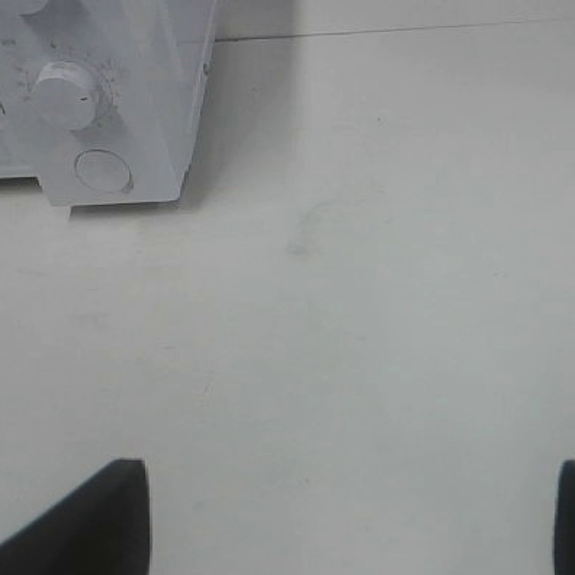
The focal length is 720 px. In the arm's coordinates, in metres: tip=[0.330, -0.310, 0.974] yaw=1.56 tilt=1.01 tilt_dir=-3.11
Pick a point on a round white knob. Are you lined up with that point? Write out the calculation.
Round white knob: at (68, 98)
Going straight down, the gripper lands: below the picture
Error right in the picture ≈ -0.171 m
Error up in the picture ≈ 0.318 m
Picture right, in the arm's axes = (cos(yaw), sin(yaw)) = (cos(1.56), sin(1.56)) = (0.011, 1.000)
Picture up, in the arm's axes = (-sin(yaw), cos(yaw)) = (-1.000, 0.011)
Move = error right × picture right + error up × picture up = -0.171 × (0.011, 1.000) + 0.318 × (-1.000, 0.011) = (-0.320, -0.168) m
New position = tip + move = (0.330, -0.310) + (-0.320, -0.168) = (0.010, -0.478) m
Distance to move = √((-0.320)² + (-0.168)²) = 0.361 m
Lined up (within 0.02 m)? 0.361 ≥ 0.02, so no
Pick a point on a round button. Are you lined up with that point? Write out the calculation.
Round button: at (100, 170)
Going straight down, the gripper lands: below the picture
Error right in the picture ≈ -0.177 m
Error up in the picture ≈ 0.331 m
Picture right, in the arm's axes = (cos(yaw), sin(yaw)) = (cos(1.56), sin(1.56)) = (0.011, 1.000)
Picture up, in the arm's axes = (-sin(yaw), cos(yaw)) = (-1.000, 0.011)
Move = error right × picture right + error up × picture up = -0.177 × (0.011, 1.000) + 0.331 × (-1.000, 0.011) = (-0.333, -0.173) m
New position = tip + move = (0.330, -0.310) + (-0.333, -0.173) = (-0.003, -0.483) m
Distance to move = √((-0.333)² + (-0.173)²) = 0.375 m
Lined up (within 0.02 m)? 0.375 ≥ 0.02, so no
